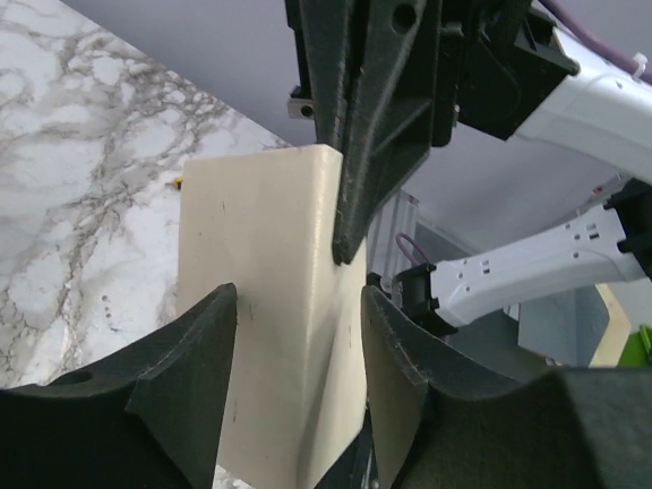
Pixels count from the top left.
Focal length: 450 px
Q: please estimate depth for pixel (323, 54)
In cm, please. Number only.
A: 14.9
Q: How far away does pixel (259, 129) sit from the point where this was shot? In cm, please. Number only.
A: 71.0
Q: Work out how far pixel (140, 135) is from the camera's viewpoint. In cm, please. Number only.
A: 58.3
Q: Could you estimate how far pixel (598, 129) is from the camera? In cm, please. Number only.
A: 28.5
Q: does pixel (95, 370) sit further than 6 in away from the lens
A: Nope
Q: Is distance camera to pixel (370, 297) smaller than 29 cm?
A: Yep
